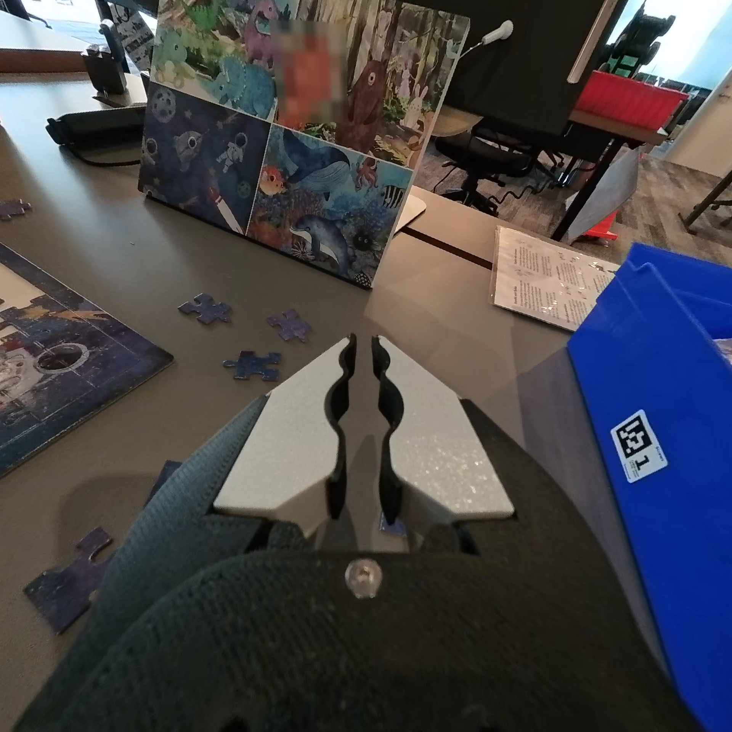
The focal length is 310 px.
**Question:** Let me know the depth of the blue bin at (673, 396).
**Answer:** 0.178 meters

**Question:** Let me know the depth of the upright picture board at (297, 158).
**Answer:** 0.298 meters

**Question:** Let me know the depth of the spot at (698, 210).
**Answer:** 2.976 meters

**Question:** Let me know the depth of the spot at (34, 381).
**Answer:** 0.190 meters

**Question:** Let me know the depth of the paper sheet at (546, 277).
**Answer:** 0.393 meters

